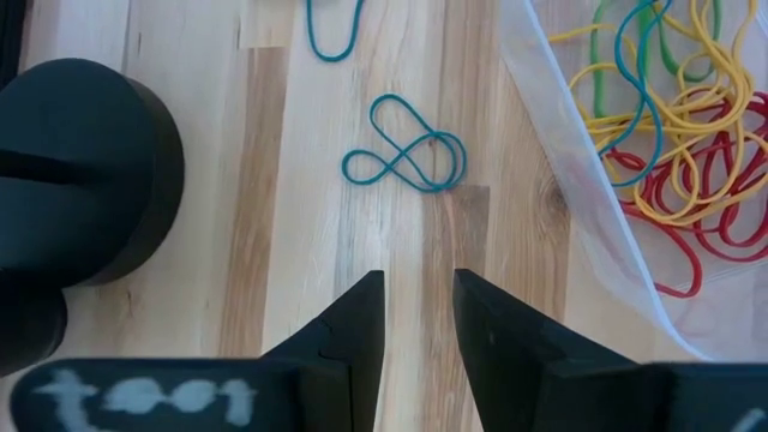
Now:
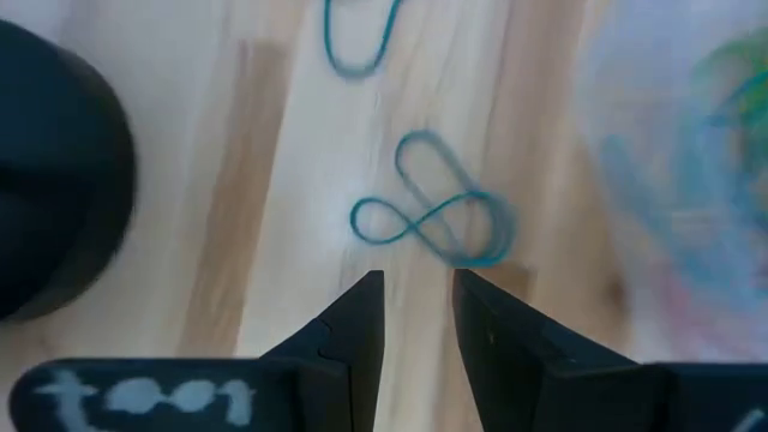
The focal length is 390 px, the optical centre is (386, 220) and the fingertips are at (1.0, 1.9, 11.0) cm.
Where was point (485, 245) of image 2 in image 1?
[446, 173]
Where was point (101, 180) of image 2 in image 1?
[156, 169]
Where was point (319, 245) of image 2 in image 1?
[321, 193]
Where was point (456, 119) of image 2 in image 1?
[414, 82]
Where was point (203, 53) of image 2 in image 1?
[222, 61]
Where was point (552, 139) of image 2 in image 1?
[489, 85]
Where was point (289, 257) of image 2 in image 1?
[300, 206]
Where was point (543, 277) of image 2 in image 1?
[494, 192]
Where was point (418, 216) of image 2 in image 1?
[392, 158]
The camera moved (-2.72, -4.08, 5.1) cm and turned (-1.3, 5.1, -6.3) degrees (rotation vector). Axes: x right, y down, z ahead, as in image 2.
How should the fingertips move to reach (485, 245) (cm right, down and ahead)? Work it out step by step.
Same point in image 1: (446, 173)
Lens distortion: small
With the camera's turn undone = (446, 173) rotated by (1.3, -5.1, 6.3) degrees = (416, 169)
Shift in y = 169 - 245 = -76 px
Pixels from centre = 169 - 220 = -51 px
Depth = (focal length * move down - pixels from centre * move ahead) / shift = (390 * (-4.08) - (-51) * 5.1) / (-76) = (-1591.2 - (-260.1)) / (-76) = -1331.1 / (-76) = 17.5 cm
Right of the camera = (x - centre x) * depth / focal length = (485 - 386) * 17.5 / 390 = 4.4 cm
Down from the camera = (y - centre y) * depth / focal length = (245 - 220) * 17.5 / 390 = 1.1 cm
Offset = (right, down, depth) - fingertips = (4.4, 1.1, 17.5) - (1.0, 1.9, 11.0) = (3.4, -0.8, 6.5) cm
Between the fingers? no
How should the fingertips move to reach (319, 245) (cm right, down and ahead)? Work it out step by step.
Same point in image 1: (321, 193)
Lens distortion: small
With the camera's turn undone = (321, 193) rotated by (1.3, -5.1, 6.3) degrees = (289, 174)
Shift in y = 174 - 245 = -71 px
Pixels from centre = 174 - 220 = -46 px
Depth = (focal length * move down - pixels from centre * move ahead) / shift = (390 * (-4.08) - (-46) * 5.1) / (-71) = (-1591.2 - (-234.6)) / (-71) = -1356.6 / (-71) = 19.1 cm
Right of the camera = (x - centre x) * depth / focal length = (319 - 386) * 19.1 / 390 = -3.3 cm
Down from the camera = (y - centre y) * depth / focal length = (245 - 220) * 19.1 / 390 = 1.2 cm
Offset = (right, down, depth) - fingertips = (-3.3, 1.2, 19.1) - (1.0, 1.9, 11.0) = (-4.3, -0.7, 8.1) cm
Between the fingers? no
